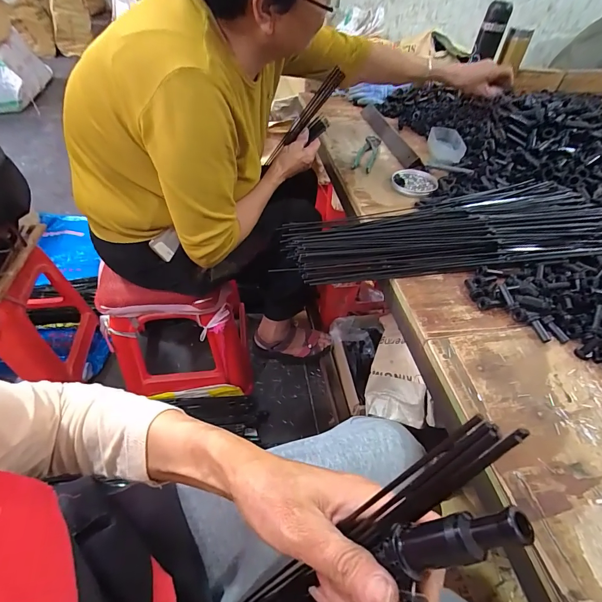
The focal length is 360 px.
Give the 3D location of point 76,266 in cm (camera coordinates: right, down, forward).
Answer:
(-92.1, -14.2, 146.6)

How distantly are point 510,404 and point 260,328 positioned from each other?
712mm

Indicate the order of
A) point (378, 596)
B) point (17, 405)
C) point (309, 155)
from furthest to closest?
point (309, 155)
point (17, 405)
point (378, 596)

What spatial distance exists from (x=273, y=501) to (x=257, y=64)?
667 millimetres

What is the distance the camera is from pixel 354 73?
2.509 ft

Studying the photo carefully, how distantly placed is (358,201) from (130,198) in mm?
421

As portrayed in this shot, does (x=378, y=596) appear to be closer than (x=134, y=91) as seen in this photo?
Yes

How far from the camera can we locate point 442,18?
2197 mm

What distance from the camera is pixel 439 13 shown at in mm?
2234

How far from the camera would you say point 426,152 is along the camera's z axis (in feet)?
2.637

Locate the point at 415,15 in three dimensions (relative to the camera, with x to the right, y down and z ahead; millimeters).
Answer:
(677, -1691, 2122)

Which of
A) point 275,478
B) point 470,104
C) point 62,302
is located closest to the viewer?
point 275,478

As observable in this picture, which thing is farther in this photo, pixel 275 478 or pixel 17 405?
pixel 17 405

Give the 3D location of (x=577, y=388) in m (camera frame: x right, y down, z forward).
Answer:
(0.322, 0.102, 0.418)

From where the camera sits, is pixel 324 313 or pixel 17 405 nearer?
pixel 17 405

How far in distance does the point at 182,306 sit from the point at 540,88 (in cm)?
126.6

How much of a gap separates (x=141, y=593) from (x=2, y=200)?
81.6cm

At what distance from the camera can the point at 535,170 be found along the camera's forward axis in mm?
725

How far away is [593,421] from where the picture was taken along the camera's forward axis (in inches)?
15.33

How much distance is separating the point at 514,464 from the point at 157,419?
0.339 meters

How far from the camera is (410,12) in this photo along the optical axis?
215.1 cm

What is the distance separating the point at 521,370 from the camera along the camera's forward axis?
16.94 inches

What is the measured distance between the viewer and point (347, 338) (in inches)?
42.78
